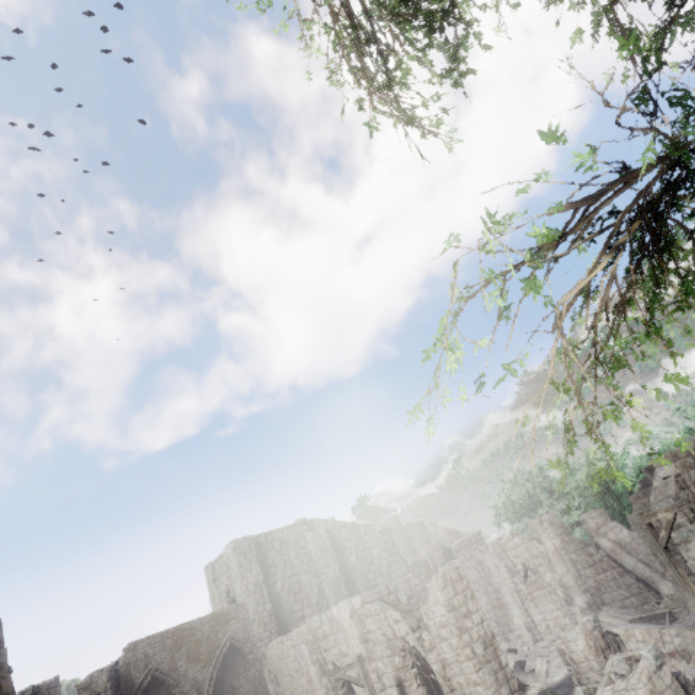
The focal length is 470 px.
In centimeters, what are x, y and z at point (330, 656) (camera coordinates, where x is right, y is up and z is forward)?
(-71, -1348, 1941)

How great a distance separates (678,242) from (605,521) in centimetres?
3277

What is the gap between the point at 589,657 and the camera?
602 inches

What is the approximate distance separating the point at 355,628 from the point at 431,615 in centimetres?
453

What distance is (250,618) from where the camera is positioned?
24914 mm

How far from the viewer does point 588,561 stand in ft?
81.1

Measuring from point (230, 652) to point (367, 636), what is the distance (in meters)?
10.4

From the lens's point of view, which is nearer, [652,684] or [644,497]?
[652,684]

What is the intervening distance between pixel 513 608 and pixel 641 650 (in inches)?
782

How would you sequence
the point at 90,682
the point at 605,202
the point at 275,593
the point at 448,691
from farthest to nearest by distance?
1. the point at 275,593
2. the point at 90,682
3. the point at 448,691
4. the point at 605,202

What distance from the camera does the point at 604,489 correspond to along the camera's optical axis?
32.4 meters

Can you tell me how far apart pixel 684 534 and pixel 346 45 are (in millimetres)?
18214

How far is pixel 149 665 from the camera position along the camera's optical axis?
2111 centimetres

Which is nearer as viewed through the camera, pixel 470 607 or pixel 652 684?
pixel 652 684

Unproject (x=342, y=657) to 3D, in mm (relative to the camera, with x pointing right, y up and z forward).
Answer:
(-203, -13068, 18726)

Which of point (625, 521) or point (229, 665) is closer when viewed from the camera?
point (229, 665)

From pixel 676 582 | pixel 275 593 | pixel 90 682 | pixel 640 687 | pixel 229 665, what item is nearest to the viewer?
pixel 640 687

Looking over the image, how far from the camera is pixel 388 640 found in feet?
53.9

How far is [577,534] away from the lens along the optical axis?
114 ft

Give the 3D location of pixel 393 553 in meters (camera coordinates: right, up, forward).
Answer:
(3.27, -14.72, 32.14)

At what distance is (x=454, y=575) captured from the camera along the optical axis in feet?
48.3

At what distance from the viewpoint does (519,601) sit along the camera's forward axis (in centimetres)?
2774

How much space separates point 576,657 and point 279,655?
47.8 feet
